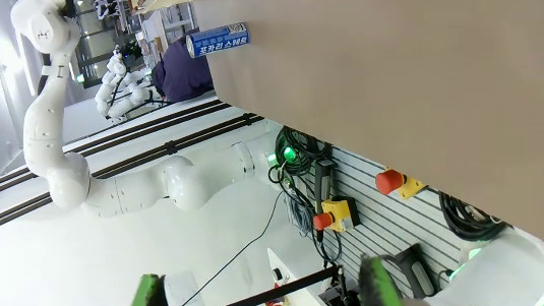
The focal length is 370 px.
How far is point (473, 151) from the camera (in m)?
0.341
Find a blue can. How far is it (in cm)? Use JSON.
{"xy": [217, 41], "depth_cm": 76.6}
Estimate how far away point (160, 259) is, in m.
1.728
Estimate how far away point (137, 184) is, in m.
1.026
